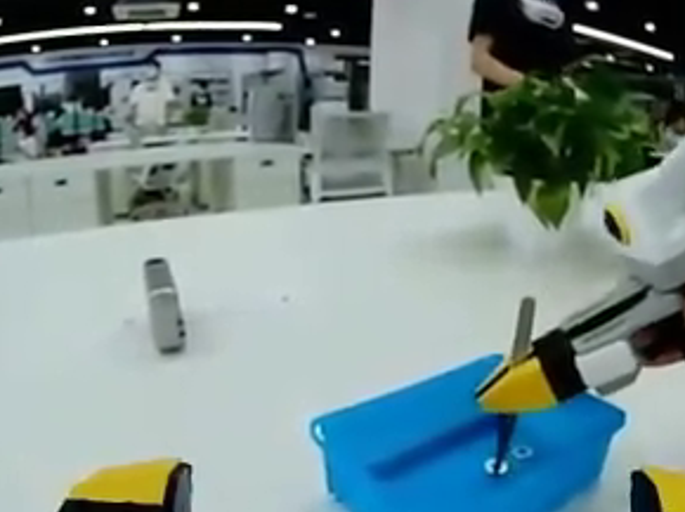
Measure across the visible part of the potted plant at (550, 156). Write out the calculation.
Real size ≈ 21.3 cm
Edge pixels: (503, 89), (580, 200)
Apparent size = √((580 - 503)² + (200 - 89)²) = 135 px
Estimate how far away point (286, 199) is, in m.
2.765
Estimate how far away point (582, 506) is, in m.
0.270
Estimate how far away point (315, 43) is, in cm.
519.4
